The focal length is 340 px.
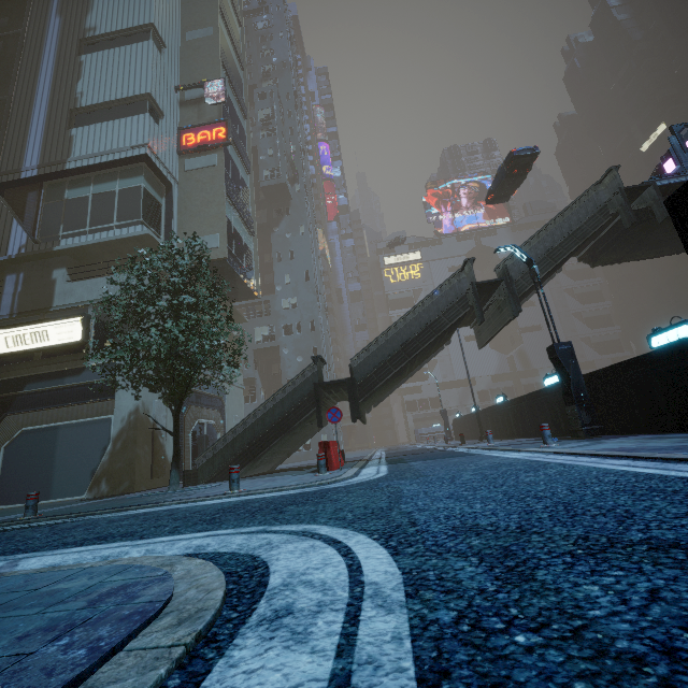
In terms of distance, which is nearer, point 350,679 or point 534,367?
point 350,679

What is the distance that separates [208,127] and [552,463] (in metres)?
26.7

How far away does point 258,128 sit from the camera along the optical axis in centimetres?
4141

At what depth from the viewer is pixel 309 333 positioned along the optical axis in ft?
120

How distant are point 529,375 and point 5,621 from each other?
291 ft

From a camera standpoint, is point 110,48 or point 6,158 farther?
point 110,48

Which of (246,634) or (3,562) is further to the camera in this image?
(3,562)

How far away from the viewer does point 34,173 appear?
63.4 ft

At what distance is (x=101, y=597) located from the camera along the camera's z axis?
190 centimetres

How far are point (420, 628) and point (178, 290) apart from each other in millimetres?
12571

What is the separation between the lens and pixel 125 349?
10.3 metres

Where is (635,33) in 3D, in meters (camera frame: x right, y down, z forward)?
(57.11, -60.69, 67.31)

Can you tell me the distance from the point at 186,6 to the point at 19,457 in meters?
33.2

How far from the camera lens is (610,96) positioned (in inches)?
3078

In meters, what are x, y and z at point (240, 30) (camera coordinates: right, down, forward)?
(-10.14, -30.63, 33.62)

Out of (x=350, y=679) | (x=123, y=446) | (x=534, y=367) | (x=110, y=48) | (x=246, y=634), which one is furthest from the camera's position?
(x=534, y=367)

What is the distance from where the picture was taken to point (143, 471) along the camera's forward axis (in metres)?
14.6

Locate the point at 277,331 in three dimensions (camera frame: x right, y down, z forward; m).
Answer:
(-7.13, -1.33, 37.12)

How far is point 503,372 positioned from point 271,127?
64.6 meters

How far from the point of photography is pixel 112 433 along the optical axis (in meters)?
14.7

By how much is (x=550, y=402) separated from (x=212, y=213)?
20.6 metres

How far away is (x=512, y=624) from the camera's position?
1208 millimetres

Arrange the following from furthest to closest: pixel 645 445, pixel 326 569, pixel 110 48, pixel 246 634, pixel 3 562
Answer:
pixel 110 48 > pixel 645 445 > pixel 3 562 > pixel 326 569 > pixel 246 634
